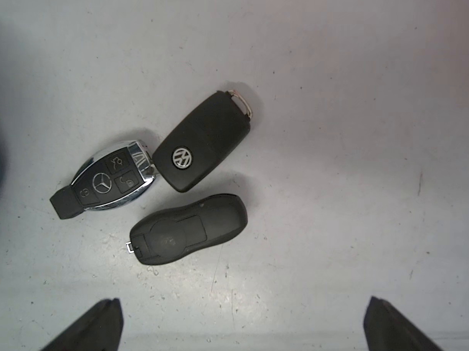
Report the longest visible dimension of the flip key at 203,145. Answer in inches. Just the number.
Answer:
2.8
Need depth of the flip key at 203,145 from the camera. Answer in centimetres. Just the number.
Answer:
18.1
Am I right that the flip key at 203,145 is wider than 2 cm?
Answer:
yes
